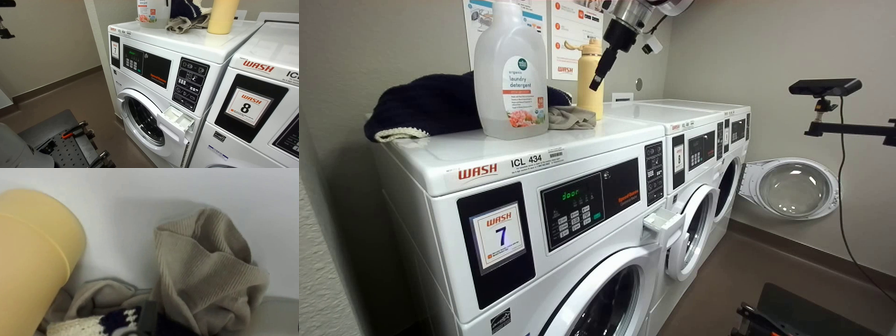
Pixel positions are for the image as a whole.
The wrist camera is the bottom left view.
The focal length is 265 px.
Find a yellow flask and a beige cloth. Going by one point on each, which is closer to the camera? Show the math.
Yellow flask: at (9, 283), depth: about 19.7 cm
Beige cloth: at (204, 268), depth: about 26.2 cm
Comparison: 19.7 < 26.2
Closer to the camera: yellow flask
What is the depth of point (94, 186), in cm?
23.8
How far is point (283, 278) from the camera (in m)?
0.285
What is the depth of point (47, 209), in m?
0.246
